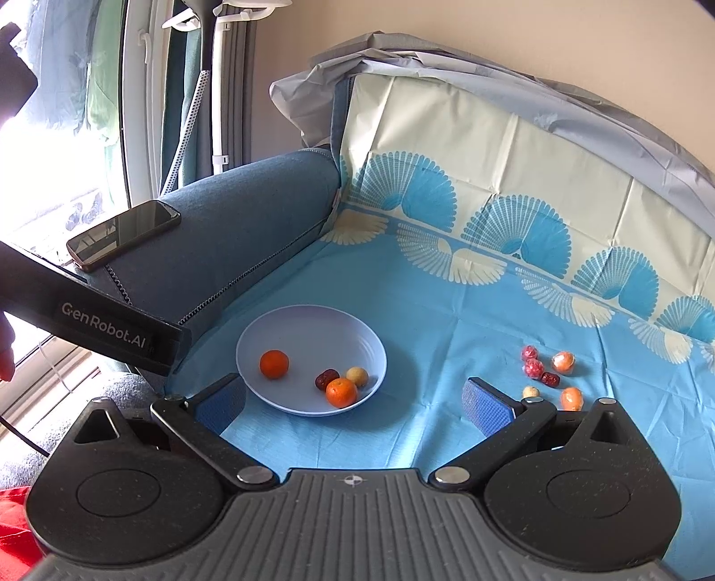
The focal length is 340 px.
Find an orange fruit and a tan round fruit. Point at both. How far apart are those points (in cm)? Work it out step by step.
Orange fruit: at (341, 392), depth: about 38.3 cm
Tan round fruit: at (358, 376), depth: about 42.0 cm
Offset in the image plane: about 2.3 cm
Depth offset = 42.0 - 38.3 = 3.7 cm
Straight-line distance = sqrt(offset in the image plane^2 + depth offset^2) = sqrt(2.3^2 + 3.7^2) = 4.4 cm
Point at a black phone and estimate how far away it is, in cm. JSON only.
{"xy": [105, 241], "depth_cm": 33.1}
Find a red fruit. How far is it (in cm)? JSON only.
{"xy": [532, 366], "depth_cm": 46.5}
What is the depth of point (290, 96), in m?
0.744
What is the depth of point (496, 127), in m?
0.642
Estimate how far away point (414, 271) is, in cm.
68.9
